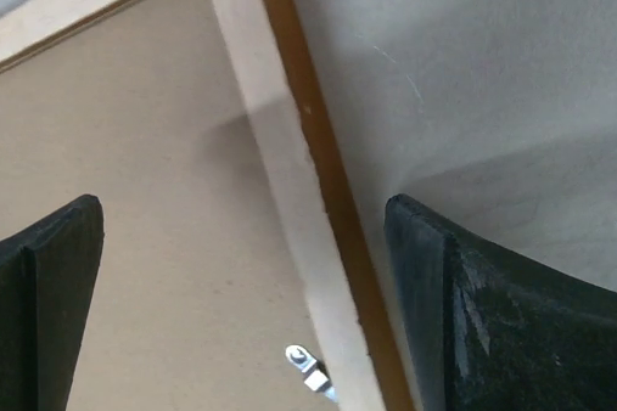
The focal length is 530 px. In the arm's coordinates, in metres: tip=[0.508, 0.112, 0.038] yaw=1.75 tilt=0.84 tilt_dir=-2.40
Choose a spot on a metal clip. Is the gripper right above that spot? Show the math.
Metal clip: at (309, 365)
Going straight down, the gripper lands at: (266, 194)
Error right in the image ~ 0.010 m
Error up in the image ~ -0.063 m
Image right, in the arm's axes = (cos(yaw), sin(yaw)) = (cos(1.75), sin(1.75)) = (-0.178, 0.984)
Image up, in the arm's axes = (-sin(yaw), cos(yaw)) = (-0.984, -0.178)
Move = error right * image right + error up * image up = 0.010 * (-0.178, 0.984) + (-0.063) * (-0.984, -0.178) = (0.060, 0.021) m
New position = tip + move = (0.508, 0.112) + (0.060, 0.021) = (0.568, 0.133) m
Length of the move = sqrt(0.060**2 + 0.021**2) = 0.064 m
Lined up (within 0.02 m)? 0.064 >= 0.02, so no
